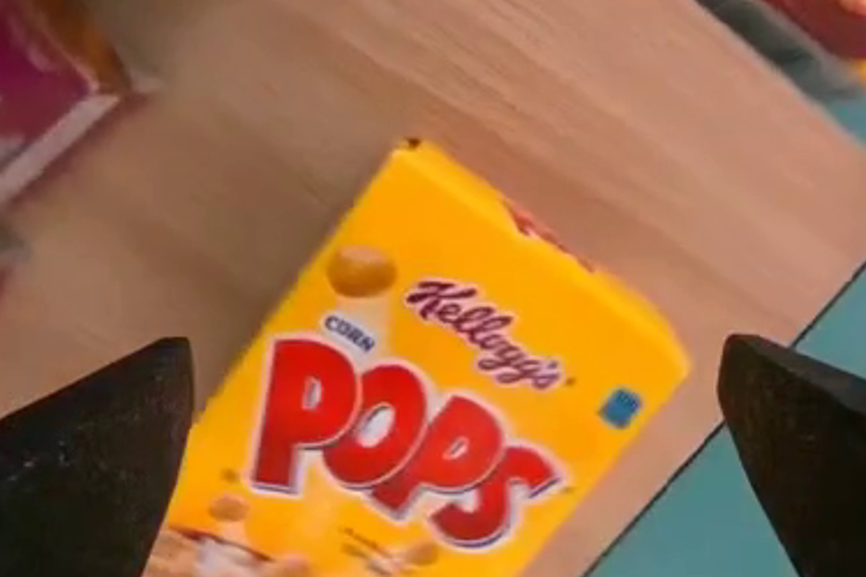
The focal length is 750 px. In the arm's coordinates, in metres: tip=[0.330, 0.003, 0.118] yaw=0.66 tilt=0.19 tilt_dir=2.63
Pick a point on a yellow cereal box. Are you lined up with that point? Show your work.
Yellow cereal box: pixel (458, 370)
Where the gripper would land: (480, 329)
Gap right in the image: about -0.004 m
Gap up in the image: about -0.008 m
Image right, in the arm's axes = (cos(yaw), sin(yaw)) = (cos(0.66), sin(0.66)) = (0.790, 0.613)
Image up, in the arm's axes = (-sin(yaw), cos(yaw)) = (-0.613, 0.790)
Move = gap right * image right + gap up * image up = -0.004 * (0.790, 0.613) + (-0.008) * (-0.613, 0.790) = (0.002, -0.009) m
Target = tip + move = (0.330, 0.003) + (0.002, -0.009) = (0.332, -0.006) m
Length of the move = sqrt(0.002^2 + (-0.009)^2) = 0.009 m
Lined up (within 0.02 m)? 0.009 < 0.02, so yes
